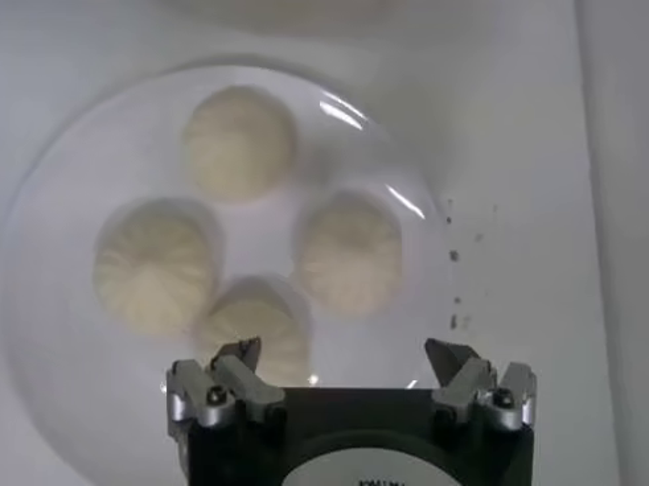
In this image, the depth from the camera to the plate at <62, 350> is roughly 29 centimetres.
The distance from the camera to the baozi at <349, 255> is 34 centimetres.
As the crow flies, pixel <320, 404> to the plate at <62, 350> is 22 centimetres.
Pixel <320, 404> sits 15 centimetres from the camera.
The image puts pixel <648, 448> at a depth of 37 centimetres.
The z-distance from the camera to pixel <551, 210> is 38 centimetres.
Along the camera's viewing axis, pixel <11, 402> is 29 centimetres out.
